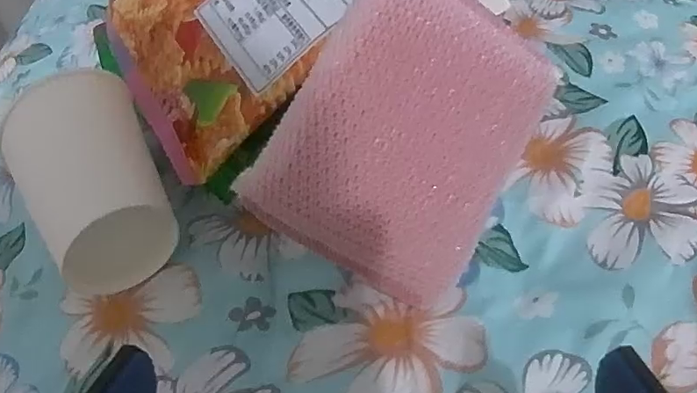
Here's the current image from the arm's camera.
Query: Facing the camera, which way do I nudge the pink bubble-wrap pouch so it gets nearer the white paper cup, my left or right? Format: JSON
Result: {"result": "right"}
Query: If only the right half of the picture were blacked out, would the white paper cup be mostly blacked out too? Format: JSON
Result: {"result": "no"}
